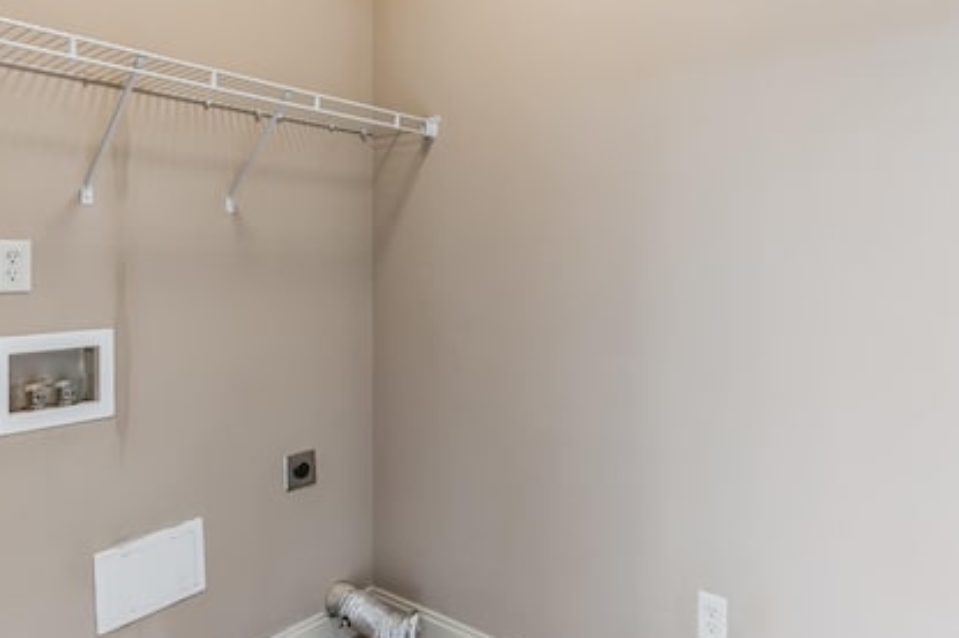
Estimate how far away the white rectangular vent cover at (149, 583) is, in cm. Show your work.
Edges: (93, 594), (205, 555)
Real span ≈ 30.0 cm
Span in pixels = √((205 − 93)² + (594 − 555)²) = 119 px
Focal length ≈ 690 px
Distance from the camera = focal length × real span ÷ span in pixels = 690 × 30.0 ÷ 119 = 173.9 cm
